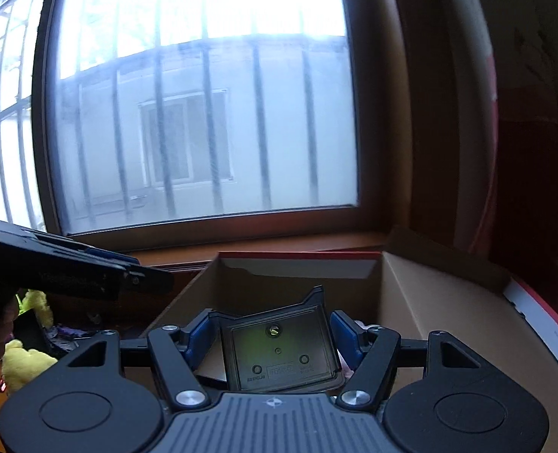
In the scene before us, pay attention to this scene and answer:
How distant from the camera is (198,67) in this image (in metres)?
0.544

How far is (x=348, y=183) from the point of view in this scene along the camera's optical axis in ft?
1.992

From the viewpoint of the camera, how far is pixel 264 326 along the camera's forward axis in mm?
121

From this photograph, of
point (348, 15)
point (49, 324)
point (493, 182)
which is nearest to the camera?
point (493, 182)

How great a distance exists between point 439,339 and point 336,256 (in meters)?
0.304

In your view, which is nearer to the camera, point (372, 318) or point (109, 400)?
point (109, 400)

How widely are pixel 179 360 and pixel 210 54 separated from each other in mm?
644

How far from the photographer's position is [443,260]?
35.8cm

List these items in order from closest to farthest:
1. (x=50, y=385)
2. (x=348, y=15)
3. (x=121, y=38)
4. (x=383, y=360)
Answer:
(x=50, y=385)
(x=383, y=360)
(x=348, y=15)
(x=121, y=38)

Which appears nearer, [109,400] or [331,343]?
[109,400]

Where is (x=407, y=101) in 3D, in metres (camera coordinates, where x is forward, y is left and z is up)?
(0.407, -0.215, 0.213)

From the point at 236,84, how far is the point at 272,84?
0.079 m

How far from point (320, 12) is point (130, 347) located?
717 millimetres

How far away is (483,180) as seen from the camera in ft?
1.407

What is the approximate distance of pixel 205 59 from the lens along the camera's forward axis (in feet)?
1.769

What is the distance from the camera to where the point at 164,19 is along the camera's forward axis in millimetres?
498

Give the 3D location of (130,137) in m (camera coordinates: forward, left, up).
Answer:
(0.572, 0.343, 0.212)

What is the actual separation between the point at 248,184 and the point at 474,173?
0.476 meters

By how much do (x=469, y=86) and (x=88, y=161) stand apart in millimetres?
819

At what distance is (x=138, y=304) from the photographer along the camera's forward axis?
0.425 meters

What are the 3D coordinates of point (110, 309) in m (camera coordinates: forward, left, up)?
(0.422, 0.301, -0.143)

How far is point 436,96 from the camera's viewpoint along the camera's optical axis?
1.290 ft

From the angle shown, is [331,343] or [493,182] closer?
[331,343]
